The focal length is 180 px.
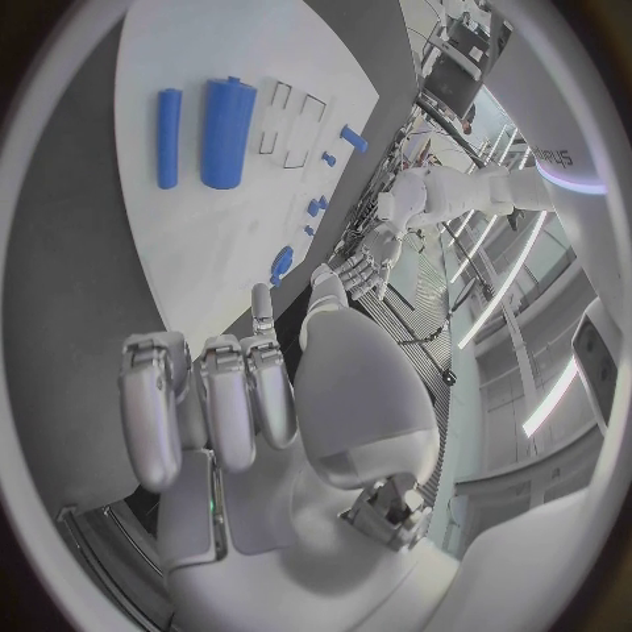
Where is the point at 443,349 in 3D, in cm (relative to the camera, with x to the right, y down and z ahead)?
(165.8, 34.1, 183.7)

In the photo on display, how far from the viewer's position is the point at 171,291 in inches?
6.07

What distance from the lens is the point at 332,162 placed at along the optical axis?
0.228 metres

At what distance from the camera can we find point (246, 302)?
14.36 inches

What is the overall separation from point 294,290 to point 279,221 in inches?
18.36

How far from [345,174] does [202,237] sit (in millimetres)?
377

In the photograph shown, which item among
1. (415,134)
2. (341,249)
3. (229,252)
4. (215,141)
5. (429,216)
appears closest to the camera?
(215,141)

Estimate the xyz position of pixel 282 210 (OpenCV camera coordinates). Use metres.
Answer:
(-0.042, -0.129, 0.251)

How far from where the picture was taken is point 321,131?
0.622ft

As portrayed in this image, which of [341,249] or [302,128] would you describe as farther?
[341,249]

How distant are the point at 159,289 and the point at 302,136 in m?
0.203

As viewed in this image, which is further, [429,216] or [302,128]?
[429,216]

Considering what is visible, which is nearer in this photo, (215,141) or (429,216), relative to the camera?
(215,141)

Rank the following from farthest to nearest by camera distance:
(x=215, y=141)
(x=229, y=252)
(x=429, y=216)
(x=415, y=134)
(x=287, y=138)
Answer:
(x=415, y=134) > (x=429, y=216) > (x=229, y=252) > (x=287, y=138) > (x=215, y=141)

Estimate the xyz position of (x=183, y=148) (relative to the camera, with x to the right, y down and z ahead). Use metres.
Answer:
(-0.088, -0.093, 0.084)

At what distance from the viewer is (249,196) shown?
17.6cm

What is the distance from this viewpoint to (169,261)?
0.131m

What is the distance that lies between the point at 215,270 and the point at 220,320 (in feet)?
0.396

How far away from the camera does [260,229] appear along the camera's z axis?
0.238 metres

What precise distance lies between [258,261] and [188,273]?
144mm

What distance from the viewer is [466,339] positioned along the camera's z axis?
208.5cm

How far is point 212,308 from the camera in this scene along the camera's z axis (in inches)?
10.00

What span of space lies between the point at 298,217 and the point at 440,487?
208.2 centimetres
